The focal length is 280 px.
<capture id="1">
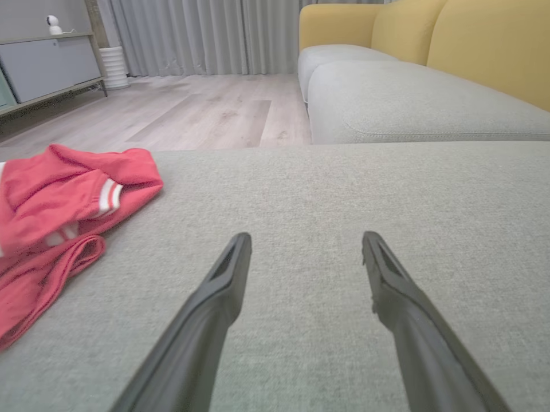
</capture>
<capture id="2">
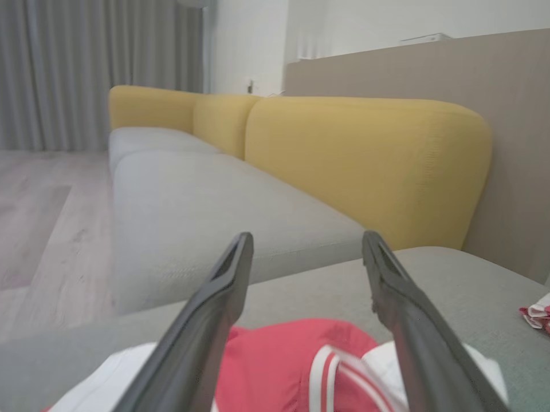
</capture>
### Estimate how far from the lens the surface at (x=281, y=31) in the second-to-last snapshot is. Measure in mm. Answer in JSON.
{"value_mm": 3230}

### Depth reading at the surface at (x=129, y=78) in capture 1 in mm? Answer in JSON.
{"value_mm": 3433}

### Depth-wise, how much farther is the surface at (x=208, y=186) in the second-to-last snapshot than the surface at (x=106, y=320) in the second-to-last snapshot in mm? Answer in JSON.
{"value_mm": 126}

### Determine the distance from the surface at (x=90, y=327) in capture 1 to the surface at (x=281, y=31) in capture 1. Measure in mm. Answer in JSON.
{"value_mm": 3689}

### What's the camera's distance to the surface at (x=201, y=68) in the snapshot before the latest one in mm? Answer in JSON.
{"value_mm": 3488}

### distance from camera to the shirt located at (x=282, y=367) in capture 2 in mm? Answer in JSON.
{"value_mm": 189}

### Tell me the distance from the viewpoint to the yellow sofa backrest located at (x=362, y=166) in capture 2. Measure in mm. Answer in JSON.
{"value_mm": 787}

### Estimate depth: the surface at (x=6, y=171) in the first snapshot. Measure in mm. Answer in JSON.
{"value_mm": 263}

